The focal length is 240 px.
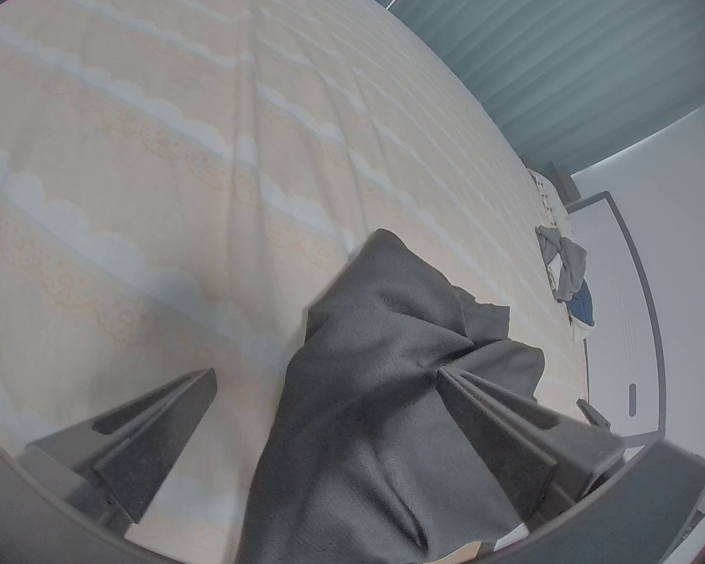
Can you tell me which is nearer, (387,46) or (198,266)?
(198,266)

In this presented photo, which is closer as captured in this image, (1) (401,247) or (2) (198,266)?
(2) (198,266)

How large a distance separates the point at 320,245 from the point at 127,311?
9.8cm

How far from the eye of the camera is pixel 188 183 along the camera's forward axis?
3.60 inches

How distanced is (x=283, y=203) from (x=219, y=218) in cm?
3.7

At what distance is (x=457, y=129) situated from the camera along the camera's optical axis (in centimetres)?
39.8

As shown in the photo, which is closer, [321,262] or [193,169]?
[193,169]

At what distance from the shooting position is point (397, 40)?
43.5 centimetres

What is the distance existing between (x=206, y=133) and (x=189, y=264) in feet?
0.248

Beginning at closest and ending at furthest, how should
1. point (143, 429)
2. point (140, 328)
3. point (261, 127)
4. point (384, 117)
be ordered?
point (143, 429), point (140, 328), point (261, 127), point (384, 117)

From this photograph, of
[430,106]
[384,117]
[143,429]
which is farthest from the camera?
[430,106]

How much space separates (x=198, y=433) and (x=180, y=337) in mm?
39

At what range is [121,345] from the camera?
64 millimetres

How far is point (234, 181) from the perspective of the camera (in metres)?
0.106

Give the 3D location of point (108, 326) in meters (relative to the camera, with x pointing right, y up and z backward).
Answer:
(-0.088, -0.019, -0.062)

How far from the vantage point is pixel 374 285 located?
12.7cm

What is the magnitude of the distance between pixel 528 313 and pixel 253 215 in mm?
448

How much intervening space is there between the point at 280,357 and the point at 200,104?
5.83 inches

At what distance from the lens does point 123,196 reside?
0.233 ft

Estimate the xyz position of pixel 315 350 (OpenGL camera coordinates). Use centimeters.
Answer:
(-1.6, -3.0, -10.4)

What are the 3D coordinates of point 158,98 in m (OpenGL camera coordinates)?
(-0.106, 0.101, -0.084)

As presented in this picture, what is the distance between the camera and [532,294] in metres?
0.421

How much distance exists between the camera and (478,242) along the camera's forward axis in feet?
0.934
